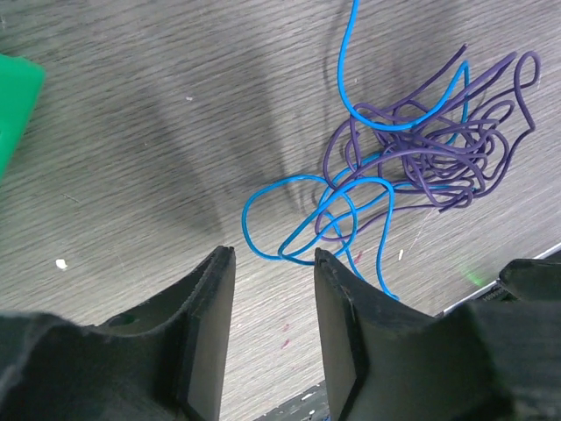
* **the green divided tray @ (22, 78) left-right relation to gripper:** left
